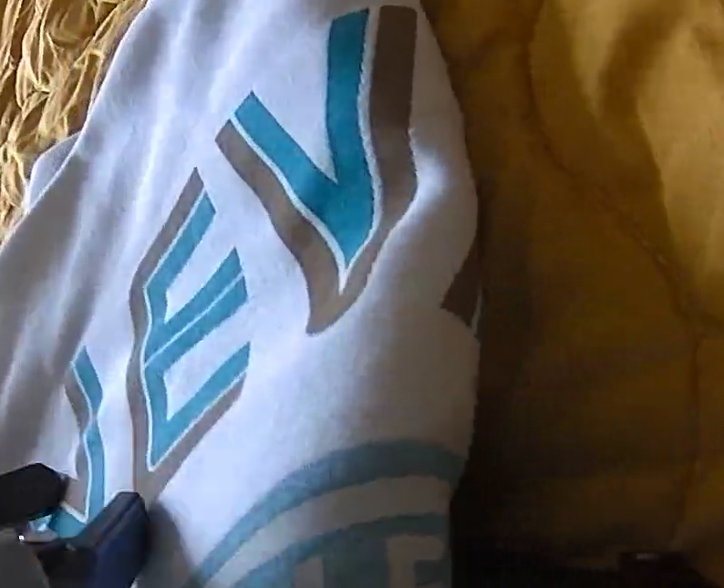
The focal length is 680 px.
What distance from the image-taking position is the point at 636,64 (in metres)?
0.134

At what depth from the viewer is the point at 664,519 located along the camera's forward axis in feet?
0.385

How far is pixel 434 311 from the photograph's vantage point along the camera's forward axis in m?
0.107

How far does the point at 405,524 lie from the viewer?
3.65 inches

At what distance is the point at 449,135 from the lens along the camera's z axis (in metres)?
0.122

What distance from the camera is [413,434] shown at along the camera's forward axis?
0.099 m
